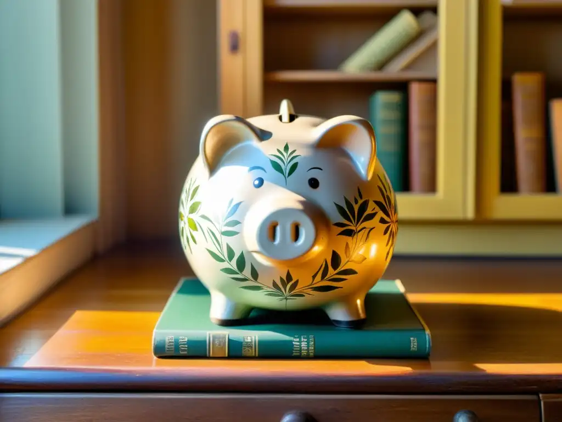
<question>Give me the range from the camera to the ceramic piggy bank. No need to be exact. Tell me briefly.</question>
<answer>74 cm.</answer>
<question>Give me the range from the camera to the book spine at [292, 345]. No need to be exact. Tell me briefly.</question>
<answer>79 cm.</answer>
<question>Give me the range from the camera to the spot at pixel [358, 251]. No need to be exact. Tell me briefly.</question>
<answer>78 cm.</answer>
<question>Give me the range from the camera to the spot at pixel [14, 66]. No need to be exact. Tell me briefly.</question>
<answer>115 cm.</answer>
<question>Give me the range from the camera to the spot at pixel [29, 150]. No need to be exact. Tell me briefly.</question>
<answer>116 cm.</answer>
